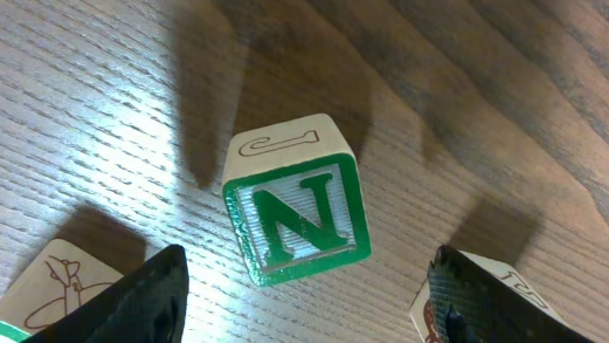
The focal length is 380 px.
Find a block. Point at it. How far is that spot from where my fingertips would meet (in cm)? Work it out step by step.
Where the fingertips would meet: at (303, 267), depth ≈ 9.5 cm
Block: at (292, 185), depth ≈ 8.2 cm
Forward = object depth - fingertip depth = 8.2 - 9.5 = -1.3 cm
Right of the fingertips ≈ -0.2 cm
Down from the fingertips ≈ -2.2 cm
Straight-line distance = √(forward² + right² + down²) = √((-1.3)² + (-0.2)² + (-2.2)²) = 2.6 cm
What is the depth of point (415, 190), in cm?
12.1
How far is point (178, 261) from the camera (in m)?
0.09
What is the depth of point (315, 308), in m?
0.13
